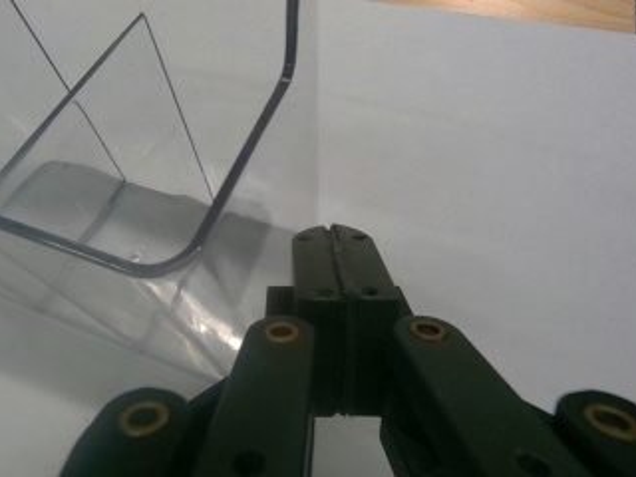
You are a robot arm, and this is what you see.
Point (404, 22) or point (635, 366), which one's closer? point (635, 366)
At what distance from the camera does point (112, 22) appear in inches? Just the number. 9.3
Point (336, 62) — depth in inches? Just the number. 8.2
Is point (72, 324) farther from the camera than point (56, 154), or is it the other way around? point (56, 154)
From the camera, how far is point (336, 159) in inches? Just the number. 7.0
